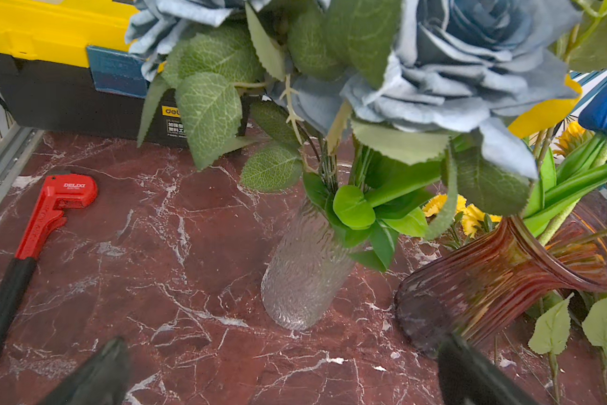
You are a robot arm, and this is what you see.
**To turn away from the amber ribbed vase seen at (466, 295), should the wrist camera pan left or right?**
left

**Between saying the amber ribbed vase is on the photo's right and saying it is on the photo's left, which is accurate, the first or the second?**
the first

